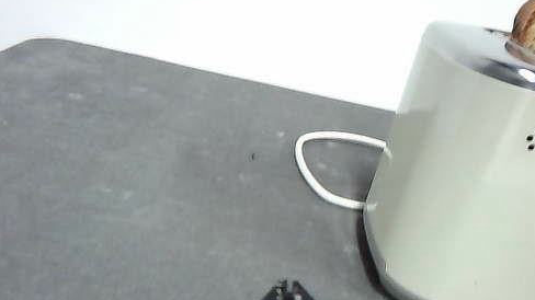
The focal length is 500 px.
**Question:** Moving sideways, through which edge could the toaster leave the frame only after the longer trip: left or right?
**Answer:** Left

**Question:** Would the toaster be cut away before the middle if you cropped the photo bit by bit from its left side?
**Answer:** No

